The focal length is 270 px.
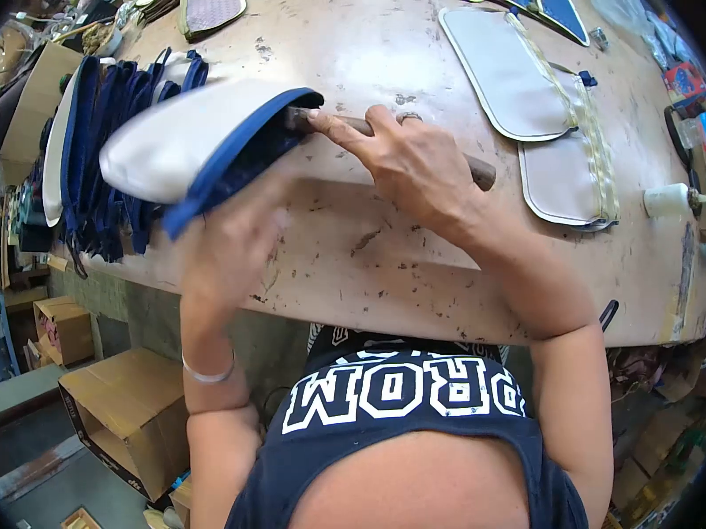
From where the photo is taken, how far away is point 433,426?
17.5 cm

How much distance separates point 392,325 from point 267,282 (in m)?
0.143

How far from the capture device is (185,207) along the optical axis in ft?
0.471

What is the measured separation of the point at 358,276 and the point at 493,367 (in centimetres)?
16.6

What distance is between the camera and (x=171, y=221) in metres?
0.143

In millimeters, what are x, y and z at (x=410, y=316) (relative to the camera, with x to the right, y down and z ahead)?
(61, 54, 276)

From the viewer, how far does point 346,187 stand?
0.272m

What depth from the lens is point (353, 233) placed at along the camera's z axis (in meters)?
0.274

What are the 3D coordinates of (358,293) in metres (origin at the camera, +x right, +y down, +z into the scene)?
(0.006, 0.031, 0.280)

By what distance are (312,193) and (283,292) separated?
0.362 feet

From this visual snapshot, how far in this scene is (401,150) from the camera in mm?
171

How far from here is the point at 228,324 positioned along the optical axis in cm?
19.7

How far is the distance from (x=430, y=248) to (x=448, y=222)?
3.28 inches

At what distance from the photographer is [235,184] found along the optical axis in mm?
216

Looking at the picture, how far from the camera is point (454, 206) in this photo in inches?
7.15

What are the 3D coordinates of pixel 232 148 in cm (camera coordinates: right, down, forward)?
(-7.7, -7.6, 15.2)
